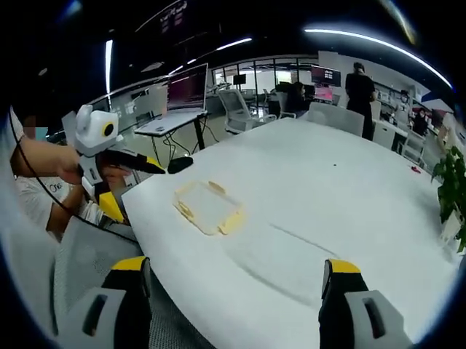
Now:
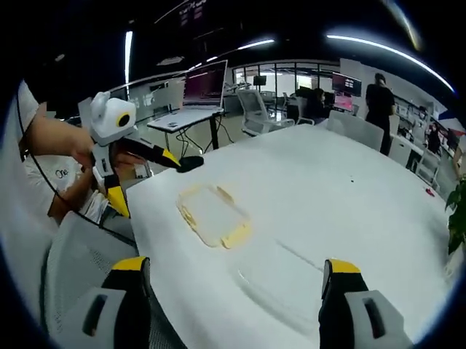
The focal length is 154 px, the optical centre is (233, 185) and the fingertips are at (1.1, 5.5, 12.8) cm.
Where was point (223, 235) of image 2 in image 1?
[220, 223]
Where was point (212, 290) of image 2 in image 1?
[215, 273]
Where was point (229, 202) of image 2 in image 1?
[221, 194]
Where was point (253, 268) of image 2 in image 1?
[251, 249]
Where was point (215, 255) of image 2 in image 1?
[213, 242]
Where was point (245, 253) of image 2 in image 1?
[241, 237]
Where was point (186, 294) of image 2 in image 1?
[191, 281]
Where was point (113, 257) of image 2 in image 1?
[115, 256]
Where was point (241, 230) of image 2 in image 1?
[236, 217]
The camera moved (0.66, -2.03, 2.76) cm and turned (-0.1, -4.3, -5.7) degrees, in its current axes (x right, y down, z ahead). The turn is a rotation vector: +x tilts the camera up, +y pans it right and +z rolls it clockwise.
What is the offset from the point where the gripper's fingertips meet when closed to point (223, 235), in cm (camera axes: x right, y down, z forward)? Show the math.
Match in image 1: (220, 223)
Lens distortion: too large to triangulate
Depth by eye ≈ 28.7 cm
Right of the camera ≈ -1.9 cm
Down from the camera ≈ 9.7 cm
Offset = (right, down, depth) - fingertips = (-1.9, 9.7, 28.7) - (1.1, 5.5, 12.8) = (-3.0, 4.2, 15.9) cm
Would closing now pinch that exact spot? no
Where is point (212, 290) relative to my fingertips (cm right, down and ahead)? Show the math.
Match in image 1: (215, 273)
Lens distortion: too large to triangulate
Depth by eye ≈ 19.9 cm
Right of the camera ≈ -3.4 cm
Down from the camera ≈ 16.4 cm
Offset = (right, down, depth) - fingertips = (-3.4, 16.4, 19.9) - (1.1, 5.5, 12.8) = (-4.5, 10.9, 7.1) cm
Would closing now pinch that exact spot? no
